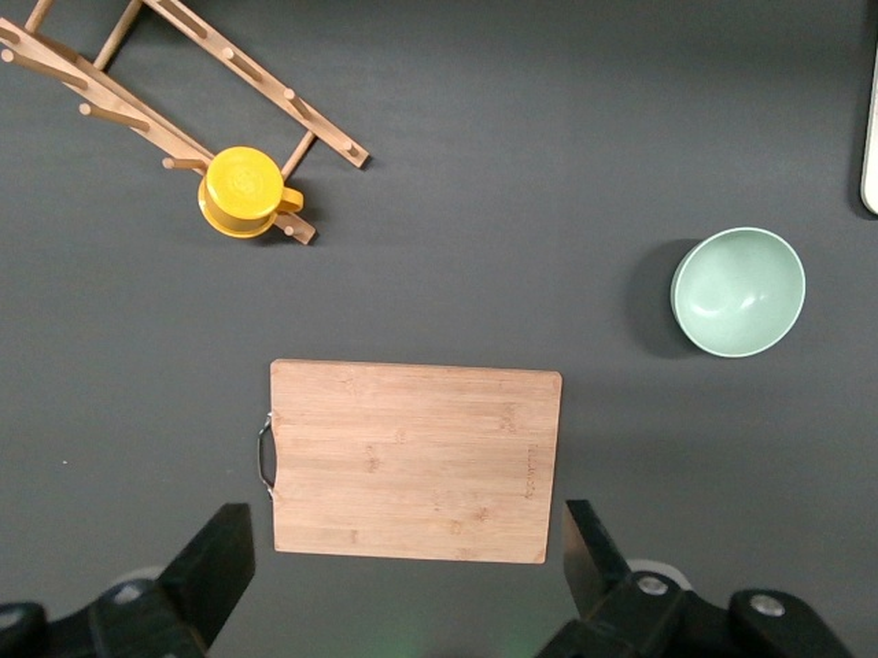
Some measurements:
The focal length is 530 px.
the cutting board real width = 0.324 m
